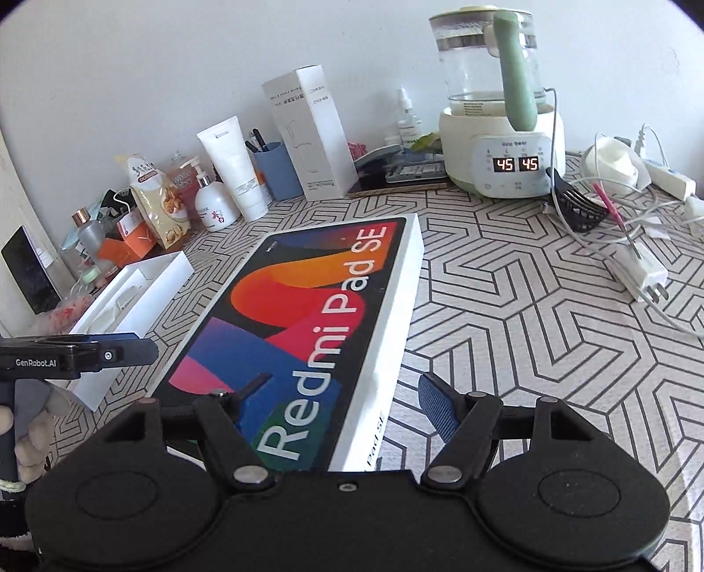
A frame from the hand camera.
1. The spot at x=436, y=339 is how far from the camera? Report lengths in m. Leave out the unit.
0.232
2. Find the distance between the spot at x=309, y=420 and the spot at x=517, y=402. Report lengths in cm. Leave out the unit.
12.3
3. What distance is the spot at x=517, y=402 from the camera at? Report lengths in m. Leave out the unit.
0.173
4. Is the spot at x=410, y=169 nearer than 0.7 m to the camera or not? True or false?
True
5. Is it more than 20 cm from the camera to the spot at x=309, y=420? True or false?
False
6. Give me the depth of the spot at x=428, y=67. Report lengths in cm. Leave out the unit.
41.5
